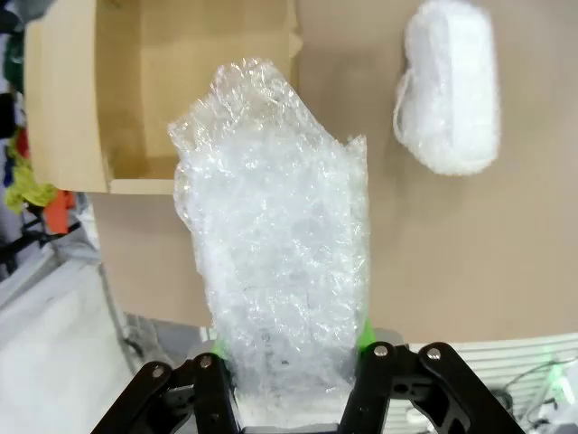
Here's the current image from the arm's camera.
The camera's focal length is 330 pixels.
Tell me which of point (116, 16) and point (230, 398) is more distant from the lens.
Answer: point (116, 16)
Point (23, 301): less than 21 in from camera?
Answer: No
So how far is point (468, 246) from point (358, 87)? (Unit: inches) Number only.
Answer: 8.9
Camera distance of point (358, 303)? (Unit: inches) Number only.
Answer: 4.2
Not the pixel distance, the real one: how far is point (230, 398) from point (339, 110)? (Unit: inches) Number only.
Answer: 11.7
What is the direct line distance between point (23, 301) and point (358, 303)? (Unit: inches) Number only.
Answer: 64.2
